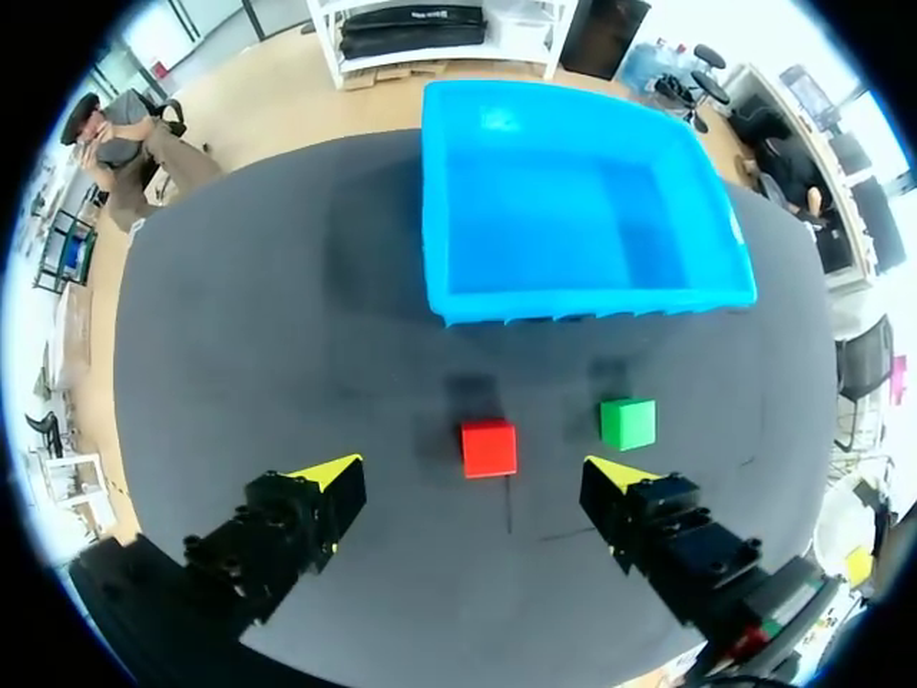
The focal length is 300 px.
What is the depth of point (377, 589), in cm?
17.2
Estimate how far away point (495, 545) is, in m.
0.184
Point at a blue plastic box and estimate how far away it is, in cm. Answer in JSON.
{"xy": [575, 201], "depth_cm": 21.0}
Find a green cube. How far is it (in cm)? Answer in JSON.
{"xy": [628, 419], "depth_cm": 17.0}
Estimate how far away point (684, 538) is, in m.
0.042
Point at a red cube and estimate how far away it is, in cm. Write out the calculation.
Location: (489, 440)
Endpoints: (464, 450), (515, 446)
Apparent span = √((515 - 464)² + (450 - 446)²) = 51 px
Real span ≈ 2.9 cm
Distance = focal length × real span / apparent span = 300 × 2.9 / 51 = 17.1 cm
